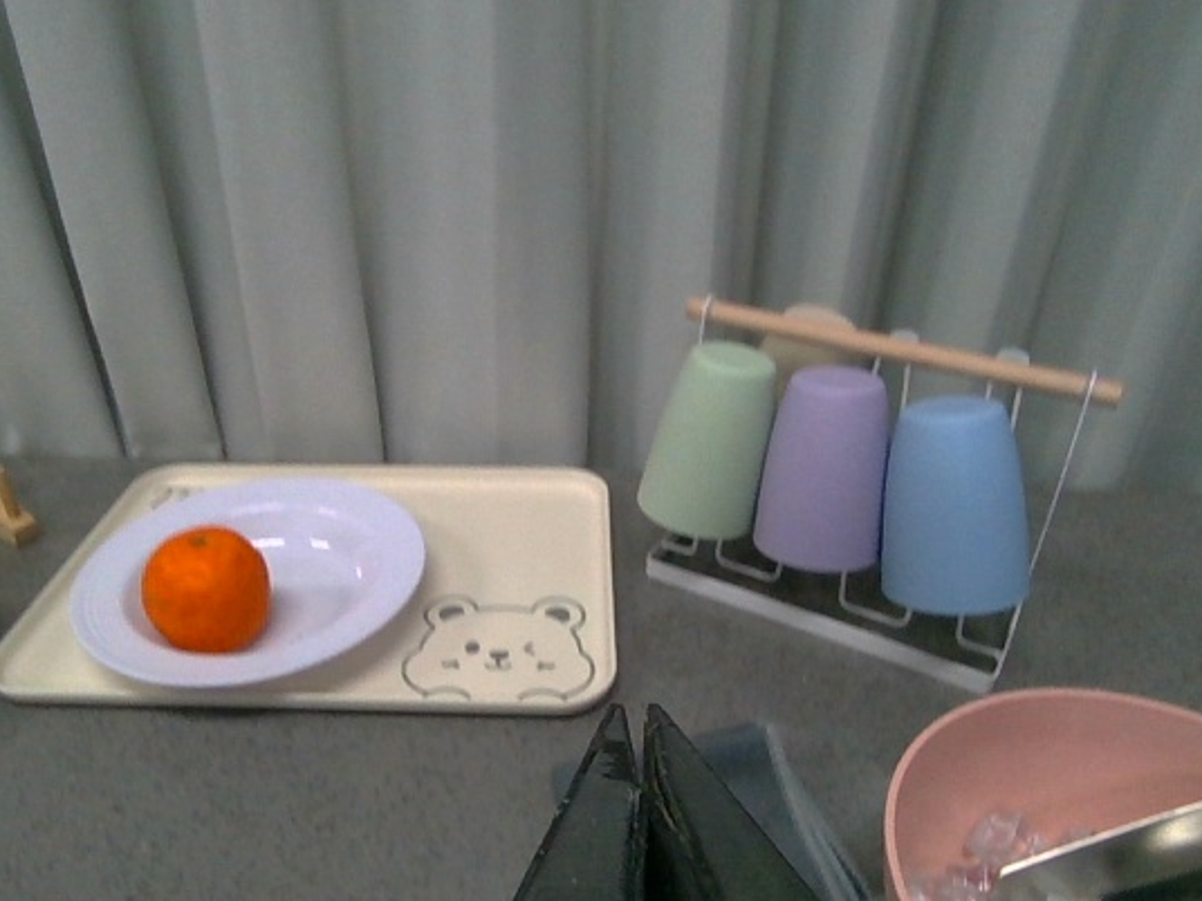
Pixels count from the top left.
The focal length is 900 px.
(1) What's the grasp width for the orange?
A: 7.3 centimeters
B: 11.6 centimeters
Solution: A
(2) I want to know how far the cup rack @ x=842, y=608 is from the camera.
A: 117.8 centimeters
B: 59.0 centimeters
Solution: B
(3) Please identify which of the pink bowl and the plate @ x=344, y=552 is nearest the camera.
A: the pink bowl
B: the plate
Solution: A
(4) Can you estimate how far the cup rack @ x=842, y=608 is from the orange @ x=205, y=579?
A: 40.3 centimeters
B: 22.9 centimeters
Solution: A
